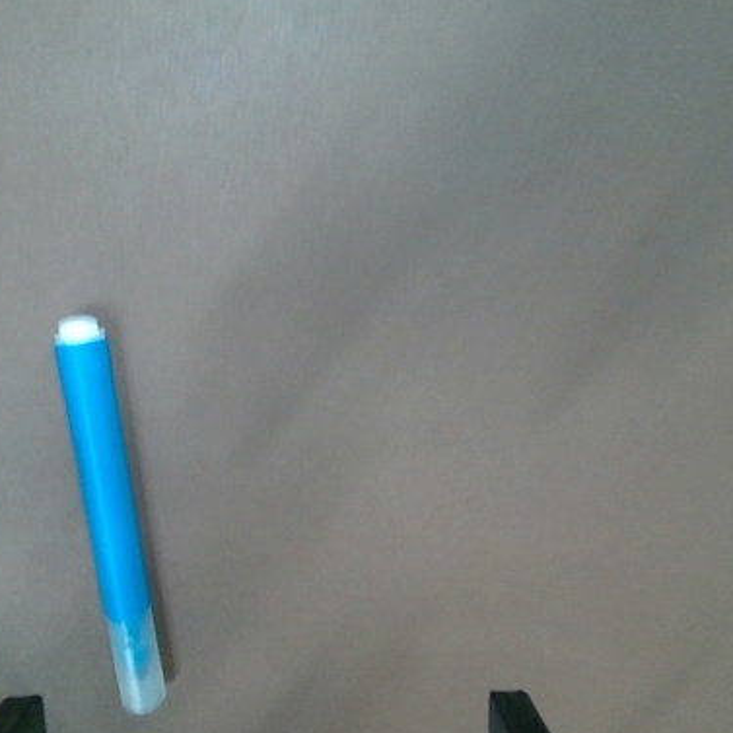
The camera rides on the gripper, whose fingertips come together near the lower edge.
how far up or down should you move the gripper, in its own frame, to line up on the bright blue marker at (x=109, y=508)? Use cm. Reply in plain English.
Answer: Looks like 2.8 cm up.
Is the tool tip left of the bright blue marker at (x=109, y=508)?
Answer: No
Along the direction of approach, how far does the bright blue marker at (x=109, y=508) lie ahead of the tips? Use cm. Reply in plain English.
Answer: Around 7.3 cm to go.
